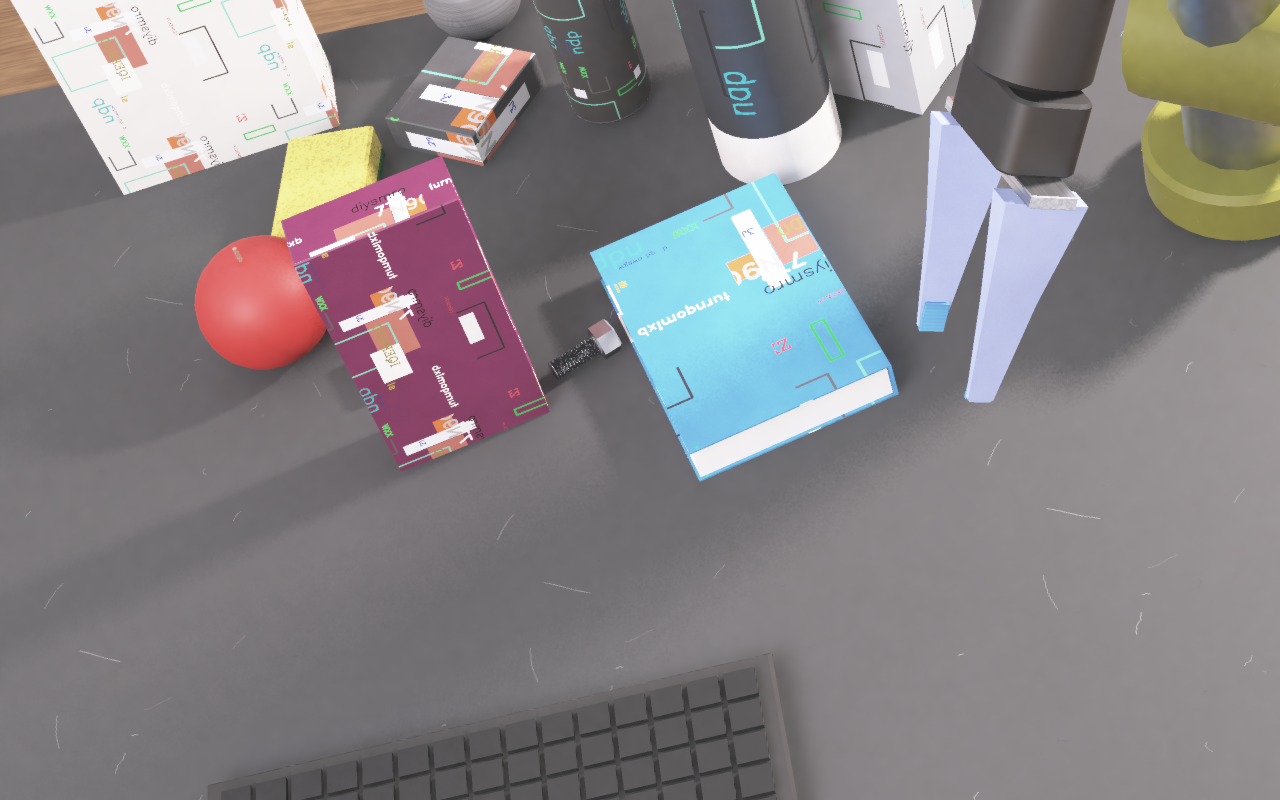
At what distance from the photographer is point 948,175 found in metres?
1.05

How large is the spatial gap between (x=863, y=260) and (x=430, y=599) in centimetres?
31.8

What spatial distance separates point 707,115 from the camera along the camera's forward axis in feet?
4.64

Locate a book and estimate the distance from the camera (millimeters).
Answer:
(742, 326), 1323 millimeters

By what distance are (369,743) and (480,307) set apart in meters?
0.24

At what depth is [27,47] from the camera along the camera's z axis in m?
3.21

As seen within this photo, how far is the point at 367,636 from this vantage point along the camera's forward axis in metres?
1.28

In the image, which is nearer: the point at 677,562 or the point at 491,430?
the point at 677,562

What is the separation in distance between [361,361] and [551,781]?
26.0cm

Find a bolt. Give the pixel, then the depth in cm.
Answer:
[588,349], 135.8 cm

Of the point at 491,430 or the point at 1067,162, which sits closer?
the point at 1067,162

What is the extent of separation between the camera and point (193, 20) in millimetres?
1478

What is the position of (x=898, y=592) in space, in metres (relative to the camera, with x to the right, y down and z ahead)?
(0.132, 0.098, 1.212)

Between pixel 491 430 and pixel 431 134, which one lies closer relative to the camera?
pixel 491 430

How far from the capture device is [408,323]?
50.08 inches

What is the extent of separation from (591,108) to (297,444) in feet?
0.94

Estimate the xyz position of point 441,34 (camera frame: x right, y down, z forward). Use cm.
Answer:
(-13.4, -24.6, 159.6)

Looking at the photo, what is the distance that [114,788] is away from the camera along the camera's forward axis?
125.6 centimetres

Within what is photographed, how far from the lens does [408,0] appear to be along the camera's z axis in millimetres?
3071
